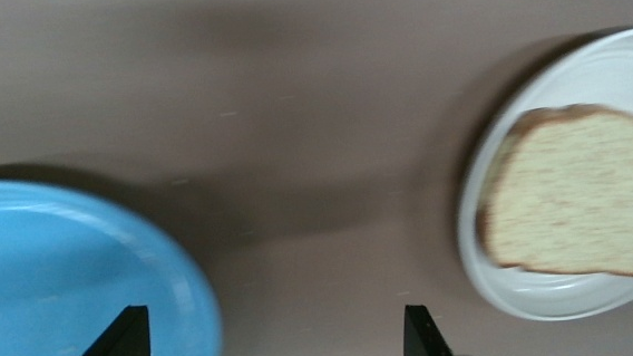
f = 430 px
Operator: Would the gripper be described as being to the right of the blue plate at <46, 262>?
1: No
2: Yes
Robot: 2
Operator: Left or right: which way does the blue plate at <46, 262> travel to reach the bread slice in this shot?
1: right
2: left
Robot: 1
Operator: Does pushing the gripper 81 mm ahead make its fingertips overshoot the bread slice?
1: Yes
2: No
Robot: 2
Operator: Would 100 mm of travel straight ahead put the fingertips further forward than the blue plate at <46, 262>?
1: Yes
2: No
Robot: 1
